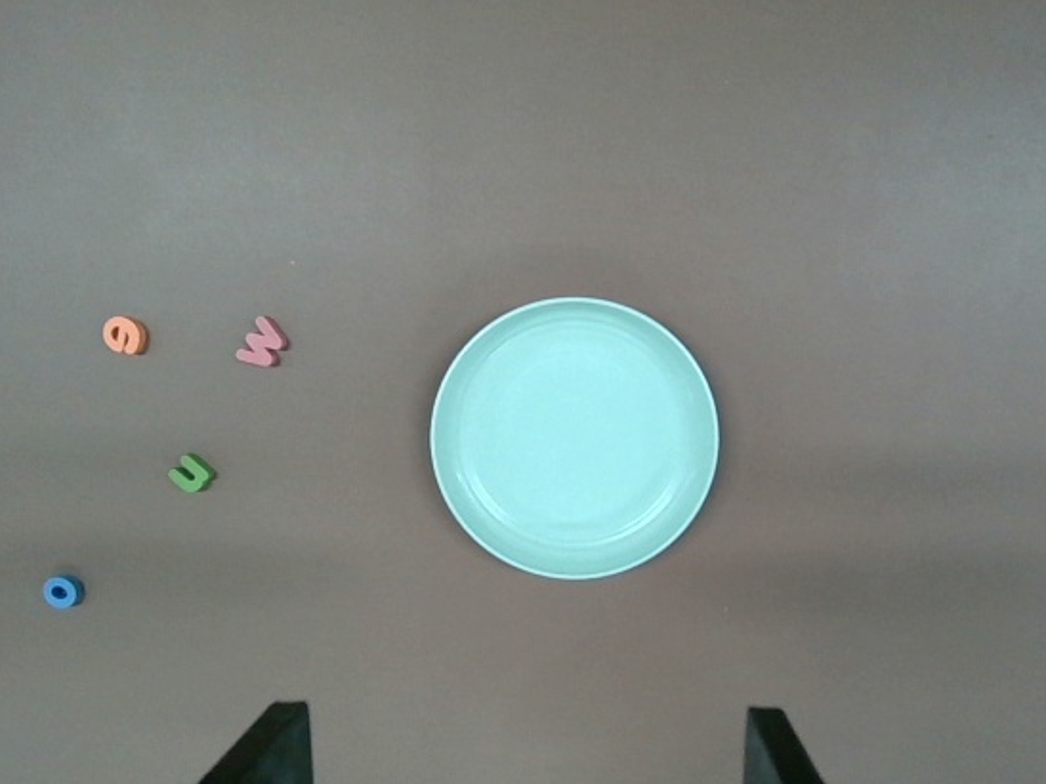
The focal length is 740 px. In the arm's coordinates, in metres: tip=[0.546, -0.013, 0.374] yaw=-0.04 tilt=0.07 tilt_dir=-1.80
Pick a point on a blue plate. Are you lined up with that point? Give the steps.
Blue plate: at (575, 418)
Where the gripper would land: (569, 441)
Gap right in the picture ≈ 0.004 m
Gap up in the picture ≈ 0.016 m
Picture right, in the arm's axes = (cos(yaw), sin(yaw)) = (cos(-0.04), sin(-0.04)) = (0.999, -0.040)
Picture up, in the arm's axes = (-sin(yaw), cos(yaw)) = (0.040, 0.999)
Move = gap right × picture right + gap up × picture up = 0.004 × (0.999, -0.040) + 0.016 × (0.040, 0.999) = (0.005, 0.016) m
New position = tip + move = (0.546, -0.013) + (0.005, 0.016) = (0.551, 0.003) m
Distance to move = √(0.005² + 0.016²) = 0.017 m
Lined up (within 0.02 m)? 0.017 < 0.02, so yes
